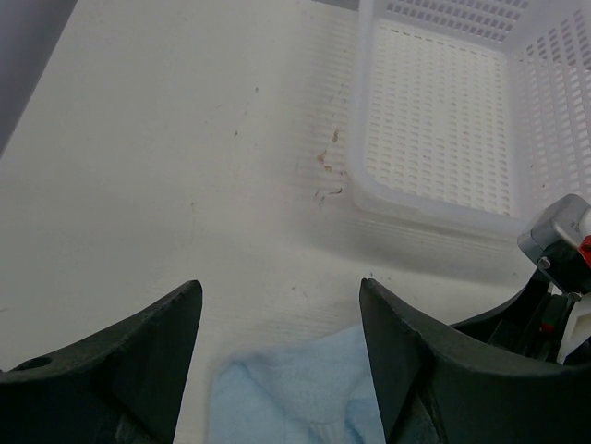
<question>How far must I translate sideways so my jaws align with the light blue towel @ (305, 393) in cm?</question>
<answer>right: 1.1</answer>
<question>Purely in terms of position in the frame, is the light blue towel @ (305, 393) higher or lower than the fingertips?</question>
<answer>lower</answer>
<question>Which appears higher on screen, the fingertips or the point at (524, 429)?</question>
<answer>the fingertips</answer>
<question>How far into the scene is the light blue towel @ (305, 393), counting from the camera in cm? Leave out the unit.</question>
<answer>29.8</answer>
